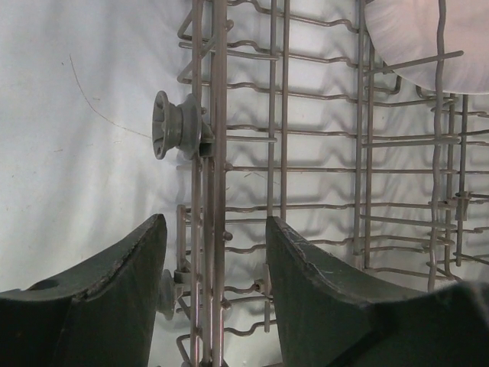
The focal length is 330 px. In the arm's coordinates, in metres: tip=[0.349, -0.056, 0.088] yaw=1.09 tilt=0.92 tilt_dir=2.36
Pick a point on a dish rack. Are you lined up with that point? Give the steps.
Dish rack: at (430, 228)
Going straight down, the gripper lands at: (212, 223)
Offset right in the picture ≈ 0.256 m
Offset up in the picture ≈ -0.030 m
Picture right, in the arm's axes = (cos(yaw), sin(yaw)) = (cos(1.09), sin(1.09)) = (0.462, 0.887)
Picture up, in the arm's axes = (-sin(yaw), cos(yaw)) = (-0.887, 0.462)
Move = offset right · picture right + offset up · picture up = 0.256 · (0.462, 0.887) + (-0.030) · (-0.887, 0.462) = (0.145, 0.213) m
Goal = tip + move = (0.349, -0.056) + (0.145, 0.213) = (0.494, 0.157) m
Length of the move = √(0.145² + 0.213²) = 0.258 m
Lined up (within 0.02 m)? 0.258 ≥ 0.02, so no
